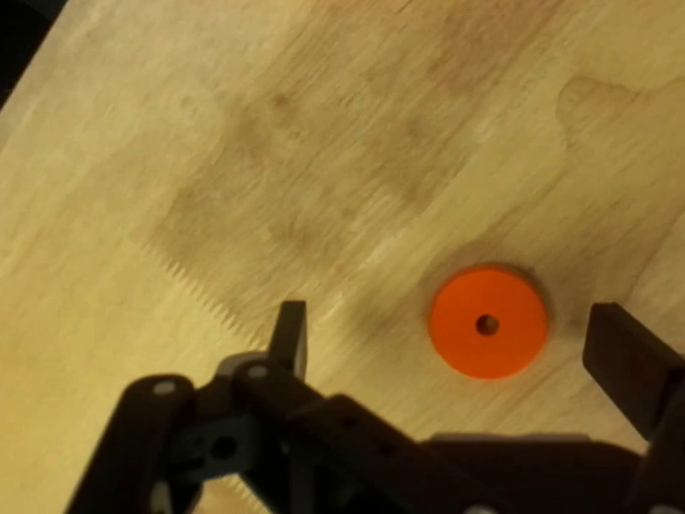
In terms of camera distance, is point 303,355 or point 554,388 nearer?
point 303,355

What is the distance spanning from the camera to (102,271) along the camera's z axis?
20.4 cm

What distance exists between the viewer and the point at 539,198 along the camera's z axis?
0.17 m

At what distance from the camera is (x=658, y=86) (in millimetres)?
154

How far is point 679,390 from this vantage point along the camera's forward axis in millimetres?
100

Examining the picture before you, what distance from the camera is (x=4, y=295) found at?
0.708 ft

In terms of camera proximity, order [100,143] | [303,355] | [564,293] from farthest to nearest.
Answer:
1. [100,143]
2. [564,293]
3. [303,355]

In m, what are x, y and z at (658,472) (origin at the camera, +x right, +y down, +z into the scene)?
(0.046, 0.032, 0.076)

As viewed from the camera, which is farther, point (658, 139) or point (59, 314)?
point (59, 314)

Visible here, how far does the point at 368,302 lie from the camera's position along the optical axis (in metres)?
0.18

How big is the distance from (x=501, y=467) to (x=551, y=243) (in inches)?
3.81

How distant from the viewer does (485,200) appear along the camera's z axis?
6.66 inches

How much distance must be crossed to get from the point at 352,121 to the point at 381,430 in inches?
4.49

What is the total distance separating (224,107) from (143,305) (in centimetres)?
8.1

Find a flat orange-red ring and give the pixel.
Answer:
(487, 352)

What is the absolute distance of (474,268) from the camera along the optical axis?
167 millimetres

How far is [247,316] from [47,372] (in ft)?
0.30

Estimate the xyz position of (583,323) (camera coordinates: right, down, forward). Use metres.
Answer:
(0.078, 0.022, 0.168)
